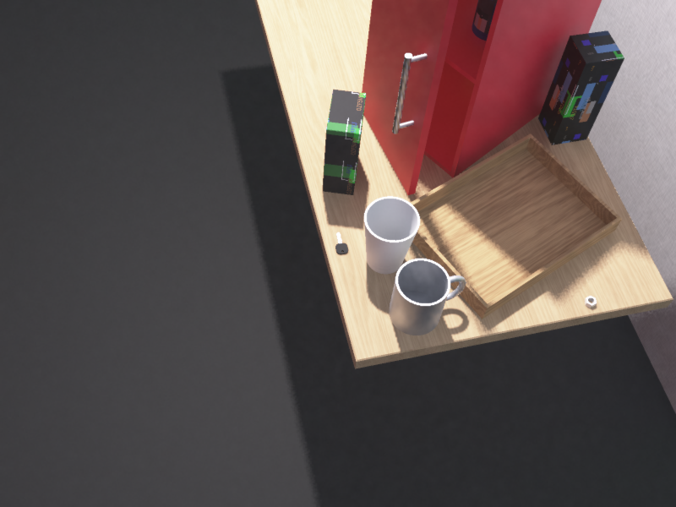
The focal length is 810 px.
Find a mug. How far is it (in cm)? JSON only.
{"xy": [424, 290], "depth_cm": 132.2}
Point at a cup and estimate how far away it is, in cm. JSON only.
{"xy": [391, 226], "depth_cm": 134.4}
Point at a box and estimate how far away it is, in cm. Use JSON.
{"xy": [343, 141], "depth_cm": 131.8}
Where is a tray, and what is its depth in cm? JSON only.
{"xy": [509, 223], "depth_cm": 141.7}
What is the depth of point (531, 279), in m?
1.32
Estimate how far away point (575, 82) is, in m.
1.39
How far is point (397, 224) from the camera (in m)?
1.33
